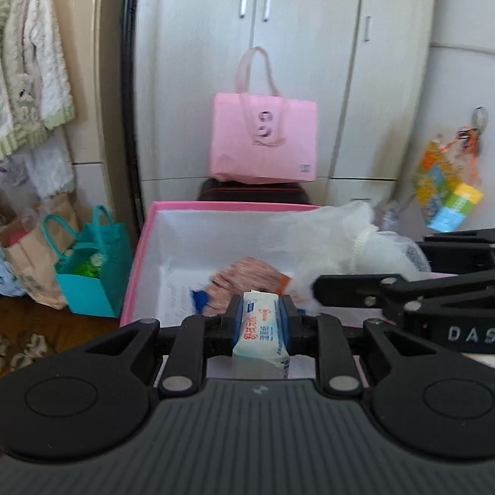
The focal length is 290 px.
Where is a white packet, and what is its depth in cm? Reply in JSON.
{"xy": [260, 356], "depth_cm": 10.1}
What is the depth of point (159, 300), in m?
0.32
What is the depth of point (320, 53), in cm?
77.3
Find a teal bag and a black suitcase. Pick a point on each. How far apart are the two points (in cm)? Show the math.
Teal bag: pixel (99, 296), depth ≈ 75.0 cm
Black suitcase: pixel (290, 193), depth ≈ 87.6 cm
Offset across the image ≈ 65.9 cm
Depth offset = 87.6 − 75.0 = 12.6 cm
Total distance = √(offset across the image² + depth offset²) = √(65.9² + 12.6²) = 67.1 cm
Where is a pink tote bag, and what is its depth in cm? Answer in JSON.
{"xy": [265, 138], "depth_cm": 79.9}
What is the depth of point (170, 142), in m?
0.86
